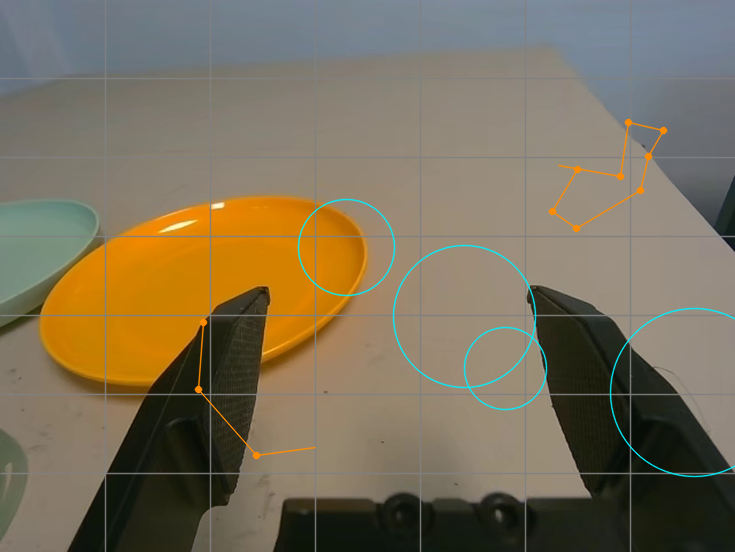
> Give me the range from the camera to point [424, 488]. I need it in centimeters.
17.4
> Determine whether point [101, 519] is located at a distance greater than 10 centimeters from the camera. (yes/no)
no
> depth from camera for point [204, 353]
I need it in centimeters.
9.2
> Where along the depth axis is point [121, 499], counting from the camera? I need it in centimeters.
6.6
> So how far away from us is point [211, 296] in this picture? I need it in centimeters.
27.6
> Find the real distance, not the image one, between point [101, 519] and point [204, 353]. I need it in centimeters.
3.5
